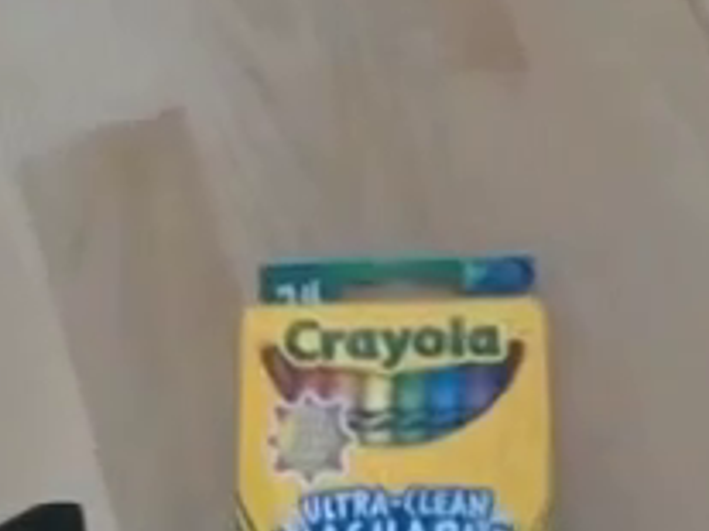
- Is the surface at column 49, row 196 more distant from the camera than 600 mm?
- No.
- Is the surface at column 340, row 375 more distant from the camera than 420 mm?
- No.
- Is the crayon box at column 395, row 491 more distant from the camera than 500 mm?
- No.
- Is the surface at column 131, row 190 more distant from the camera than 210 mm?
- Yes.
- Is the surface at column 104, row 292 more distant from the camera than 600 mm?
- No.
- Is the surface at column 409, row 101 more distant from the camera than 700 mm?
- No.
- Straight-line distance, the crayon box at column 395, row 491 to the surface at column 467, row 107? Answer in mm.
- 111 mm.
